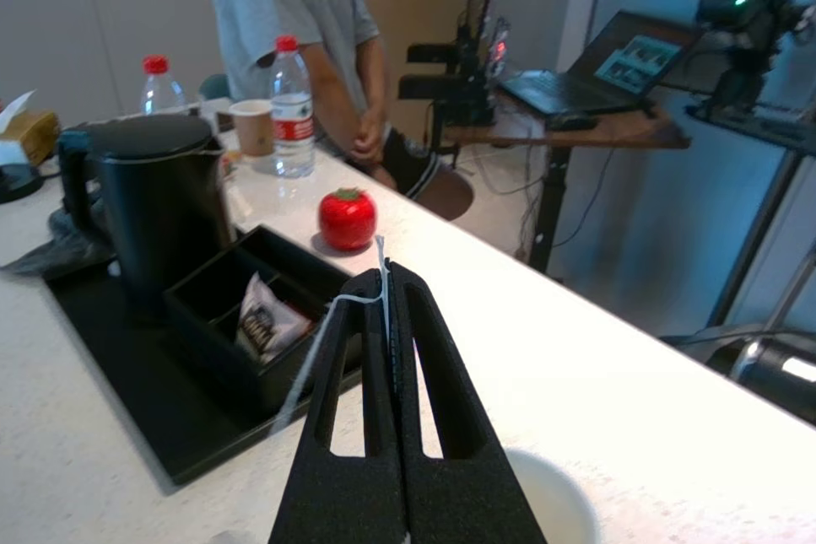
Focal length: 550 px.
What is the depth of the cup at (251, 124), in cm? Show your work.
Physical span ≈ 8.8 cm
Edges: (249, 100), (254, 155)
Span in the image = √((254 − 249)² + (155 − 100)²) = 55 px
Distance = focal length × physical span / span in the image = 550 × 8.8 / 55 = 88.0 cm
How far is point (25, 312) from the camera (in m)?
0.609
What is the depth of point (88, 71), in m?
1.969
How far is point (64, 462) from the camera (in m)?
0.437
